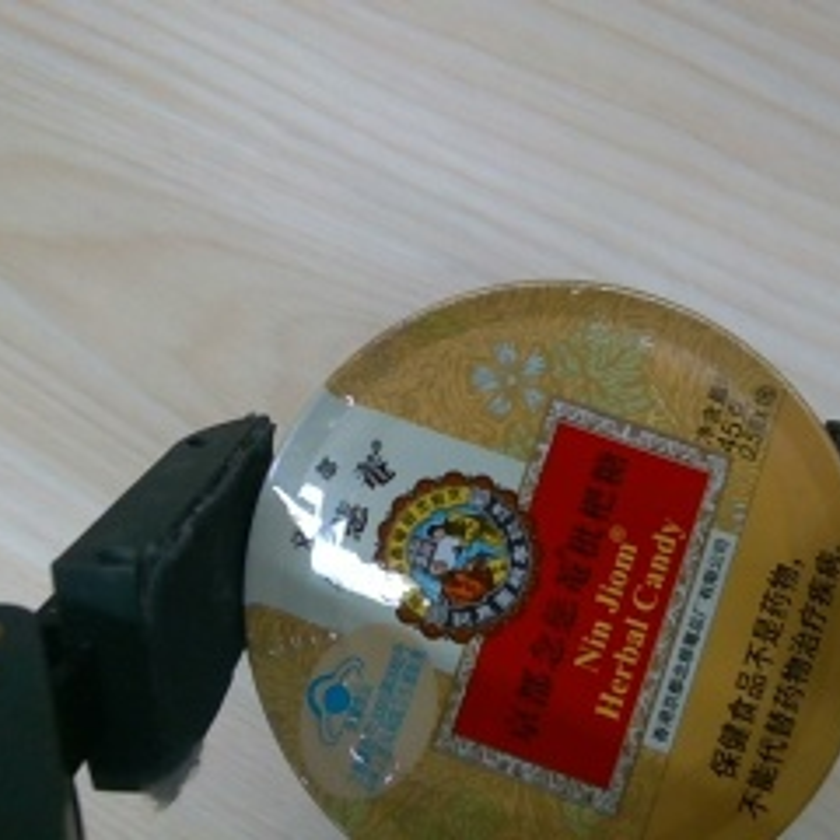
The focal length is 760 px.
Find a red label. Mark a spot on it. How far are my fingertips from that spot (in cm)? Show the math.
Where the fingertips would meet: at (538, 464), depth ≈ 11.2 cm
Red label: at (617, 498), depth ≈ 7.4 cm
Forward = object depth - fingertip depth = 7.4 - 11.2 = -3.8 cm
Right of the fingertips ≈ 0.5 cm
Down from the fingertips ≈ 0.1 cm
Straight-line distance = √(forward² + right² + down²) = √((-3.8)² + 0.5² + 0.1²) = 3.8 cm
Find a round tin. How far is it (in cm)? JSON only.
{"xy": [565, 621], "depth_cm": 7.3}
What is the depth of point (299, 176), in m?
0.17
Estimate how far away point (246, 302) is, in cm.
16.7
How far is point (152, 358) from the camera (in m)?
0.16
